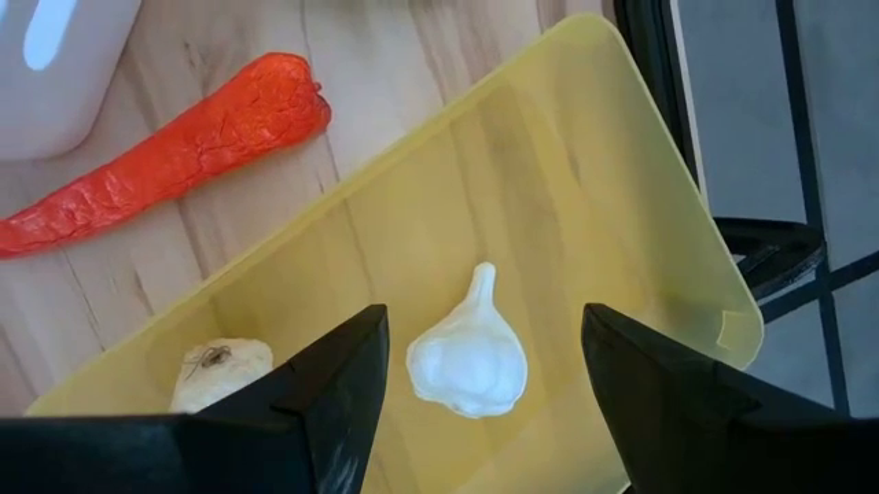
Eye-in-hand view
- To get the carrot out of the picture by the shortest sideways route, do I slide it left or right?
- Left.
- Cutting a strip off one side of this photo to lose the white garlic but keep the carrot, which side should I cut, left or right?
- Right.
